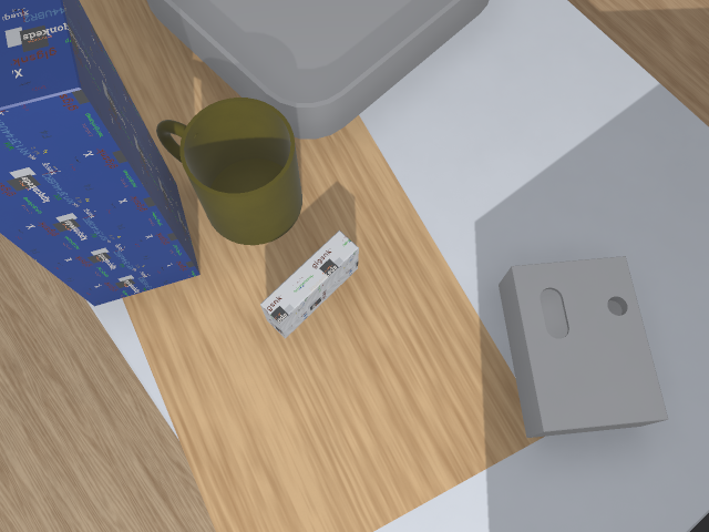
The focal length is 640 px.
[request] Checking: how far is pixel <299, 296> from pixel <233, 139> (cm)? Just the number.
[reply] 14.6
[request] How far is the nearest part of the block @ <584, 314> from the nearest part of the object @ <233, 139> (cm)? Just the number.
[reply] 17.2
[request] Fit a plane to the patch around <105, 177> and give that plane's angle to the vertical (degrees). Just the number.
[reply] 0
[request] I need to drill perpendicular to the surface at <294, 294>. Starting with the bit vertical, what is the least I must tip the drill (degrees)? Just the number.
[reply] 0
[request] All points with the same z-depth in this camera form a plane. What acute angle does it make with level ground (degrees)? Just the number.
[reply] 20
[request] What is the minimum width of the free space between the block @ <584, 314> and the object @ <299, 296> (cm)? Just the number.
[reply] 11.3
